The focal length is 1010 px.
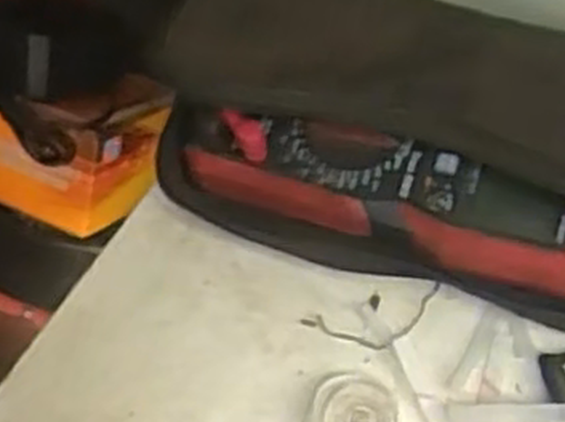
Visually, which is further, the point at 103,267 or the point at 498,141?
the point at 103,267

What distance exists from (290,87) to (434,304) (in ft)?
0.39

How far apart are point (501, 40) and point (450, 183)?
0.07 meters

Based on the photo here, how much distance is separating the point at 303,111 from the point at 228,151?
0.04 metres

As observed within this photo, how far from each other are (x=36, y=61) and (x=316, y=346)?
381 millimetres

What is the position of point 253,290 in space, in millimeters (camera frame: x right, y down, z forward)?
(-13, 36, 462)

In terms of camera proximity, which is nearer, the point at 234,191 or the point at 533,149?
the point at 533,149

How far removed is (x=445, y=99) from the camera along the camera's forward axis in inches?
16.39

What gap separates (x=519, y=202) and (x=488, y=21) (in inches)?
3.61

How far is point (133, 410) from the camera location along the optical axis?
440 mm

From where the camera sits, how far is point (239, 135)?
1.401 ft

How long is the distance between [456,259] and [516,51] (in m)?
0.10

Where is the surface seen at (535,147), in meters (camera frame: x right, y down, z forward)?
(0.104, -0.026, 0.411)

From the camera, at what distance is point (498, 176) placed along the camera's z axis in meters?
0.42

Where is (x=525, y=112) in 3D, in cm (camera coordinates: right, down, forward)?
(10.2, -4.1, 41.9)

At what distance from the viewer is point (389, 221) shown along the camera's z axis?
0.43m

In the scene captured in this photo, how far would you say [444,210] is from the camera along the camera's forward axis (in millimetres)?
425

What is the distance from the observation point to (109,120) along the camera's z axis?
0.73 m

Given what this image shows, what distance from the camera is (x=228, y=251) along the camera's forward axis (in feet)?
1.54

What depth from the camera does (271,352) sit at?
0.45m

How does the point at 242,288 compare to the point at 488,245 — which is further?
the point at 242,288
